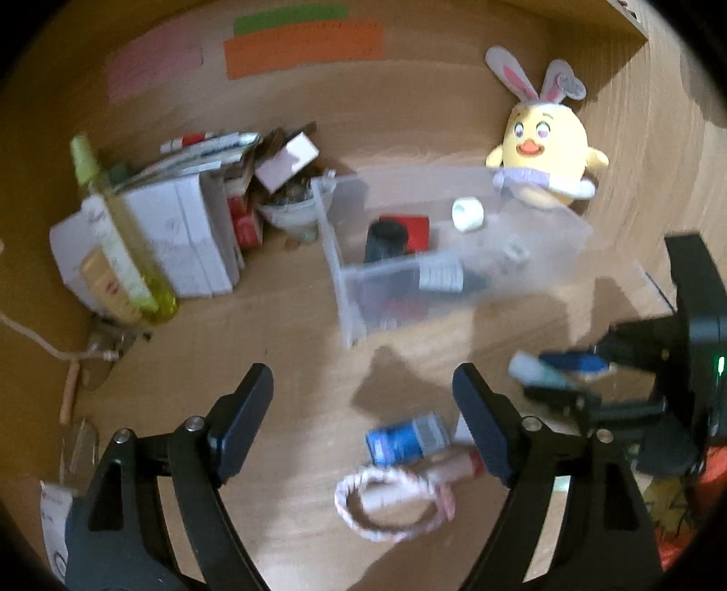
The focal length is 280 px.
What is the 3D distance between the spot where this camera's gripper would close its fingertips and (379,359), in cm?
8.8

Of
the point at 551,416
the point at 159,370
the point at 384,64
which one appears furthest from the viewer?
the point at 384,64

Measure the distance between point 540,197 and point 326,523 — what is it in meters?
0.37

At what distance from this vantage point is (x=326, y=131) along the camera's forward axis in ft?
1.11

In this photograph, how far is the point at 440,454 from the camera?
15.4 cm

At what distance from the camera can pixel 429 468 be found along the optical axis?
0.14 metres

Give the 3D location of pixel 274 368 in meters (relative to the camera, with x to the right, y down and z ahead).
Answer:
(-0.072, 0.059, 0.213)

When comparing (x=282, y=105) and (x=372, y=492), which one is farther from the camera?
(x=282, y=105)

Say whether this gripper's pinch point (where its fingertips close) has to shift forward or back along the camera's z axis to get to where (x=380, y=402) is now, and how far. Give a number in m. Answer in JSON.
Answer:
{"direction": "forward", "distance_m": 0.058}

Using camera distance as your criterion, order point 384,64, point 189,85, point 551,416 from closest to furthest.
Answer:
point 551,416 → point 189,85 → point 384,64

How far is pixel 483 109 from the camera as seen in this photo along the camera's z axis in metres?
0.36

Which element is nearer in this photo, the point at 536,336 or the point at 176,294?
the point at 536,336

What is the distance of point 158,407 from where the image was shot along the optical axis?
183 mm

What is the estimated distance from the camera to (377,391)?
19.6cm

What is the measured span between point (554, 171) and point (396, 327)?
316 mm

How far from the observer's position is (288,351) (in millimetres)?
225

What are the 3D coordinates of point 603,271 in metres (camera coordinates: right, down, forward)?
(0.320, -0.031, 0.270)

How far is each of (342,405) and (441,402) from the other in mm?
71

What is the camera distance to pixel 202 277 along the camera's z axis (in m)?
0.26

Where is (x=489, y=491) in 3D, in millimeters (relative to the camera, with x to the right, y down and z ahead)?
(80, 125, 133)

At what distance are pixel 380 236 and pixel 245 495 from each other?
195 millimetres

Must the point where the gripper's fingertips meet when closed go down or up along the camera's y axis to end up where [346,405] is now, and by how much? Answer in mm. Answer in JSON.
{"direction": "down", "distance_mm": 44}

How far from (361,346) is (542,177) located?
324 millimetres

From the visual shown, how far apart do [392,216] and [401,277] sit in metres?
0.14

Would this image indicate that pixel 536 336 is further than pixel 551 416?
Yes

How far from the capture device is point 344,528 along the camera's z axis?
0.412ft

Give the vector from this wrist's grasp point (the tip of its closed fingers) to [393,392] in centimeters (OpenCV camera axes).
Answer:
(2.2, 3.6, 6.4)
